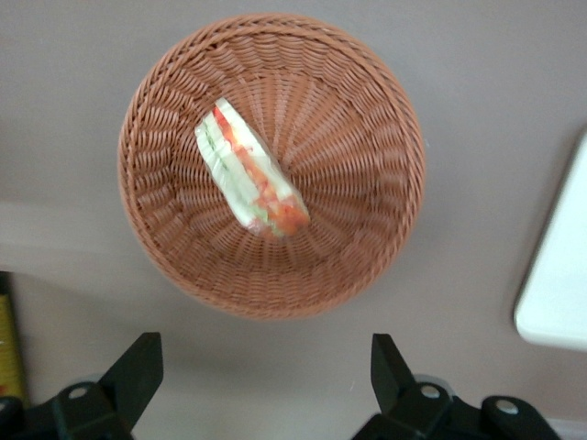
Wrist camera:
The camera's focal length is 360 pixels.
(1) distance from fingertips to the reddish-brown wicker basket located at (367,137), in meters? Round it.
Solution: 0.26 meters
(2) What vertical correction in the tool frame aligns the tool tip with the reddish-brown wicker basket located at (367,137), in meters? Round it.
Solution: 0.11 meters up
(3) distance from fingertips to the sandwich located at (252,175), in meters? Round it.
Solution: 0.16 meters
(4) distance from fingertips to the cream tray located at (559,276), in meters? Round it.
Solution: 0.42 meters
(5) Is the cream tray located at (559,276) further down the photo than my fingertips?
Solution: no
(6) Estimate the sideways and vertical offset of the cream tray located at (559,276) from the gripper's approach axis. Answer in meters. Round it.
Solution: 0.33 meters right, then 0.05 meters down
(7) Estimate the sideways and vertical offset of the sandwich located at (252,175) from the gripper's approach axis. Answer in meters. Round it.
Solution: 0.02 meters left, then 0.07 meters up
